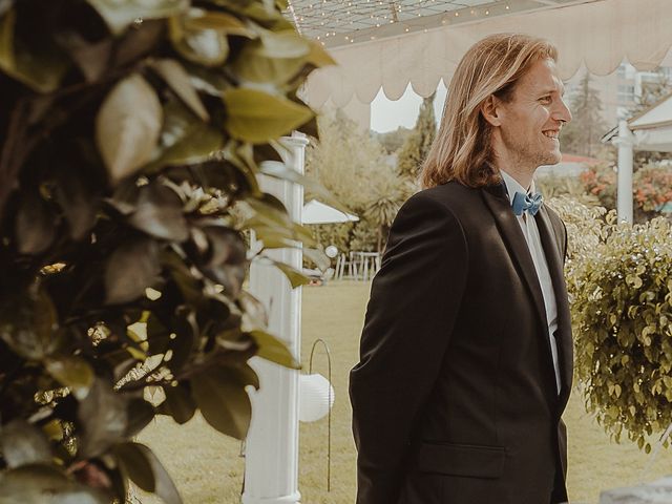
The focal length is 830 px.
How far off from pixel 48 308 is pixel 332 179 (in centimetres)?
1196

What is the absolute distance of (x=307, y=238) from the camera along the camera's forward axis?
0.58 meters

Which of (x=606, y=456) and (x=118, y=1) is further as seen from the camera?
(x=606, y=456)

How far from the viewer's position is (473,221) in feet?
4.85

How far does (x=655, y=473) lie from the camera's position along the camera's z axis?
5195mm

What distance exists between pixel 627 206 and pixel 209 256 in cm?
707

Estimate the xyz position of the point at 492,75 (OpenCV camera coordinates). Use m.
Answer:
(0.31, -0.35, 1.65)

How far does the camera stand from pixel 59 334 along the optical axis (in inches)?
18.0

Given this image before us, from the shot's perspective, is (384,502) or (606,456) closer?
(384,502)

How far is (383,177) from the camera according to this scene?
12.5 meters

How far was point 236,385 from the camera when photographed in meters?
0.51

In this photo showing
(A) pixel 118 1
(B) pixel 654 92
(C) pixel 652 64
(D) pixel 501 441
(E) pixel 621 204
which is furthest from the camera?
(B) pixel 654 92

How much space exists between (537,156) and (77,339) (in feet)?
4.25

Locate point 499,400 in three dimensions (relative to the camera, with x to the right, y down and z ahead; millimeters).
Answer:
(284, 259, 1450)

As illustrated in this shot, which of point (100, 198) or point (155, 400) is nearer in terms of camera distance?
point (100, 198)

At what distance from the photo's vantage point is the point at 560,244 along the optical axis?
67.8 inches

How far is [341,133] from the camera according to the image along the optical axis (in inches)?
527

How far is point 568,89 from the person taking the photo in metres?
14.3

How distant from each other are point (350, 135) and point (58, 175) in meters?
13.0

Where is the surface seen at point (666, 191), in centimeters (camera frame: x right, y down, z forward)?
(375, -69, 946)

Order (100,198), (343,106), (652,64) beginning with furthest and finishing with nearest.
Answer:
(343,106) → (652,64) → (100,198)

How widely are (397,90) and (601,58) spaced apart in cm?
86

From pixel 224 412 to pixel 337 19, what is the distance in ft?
9.97
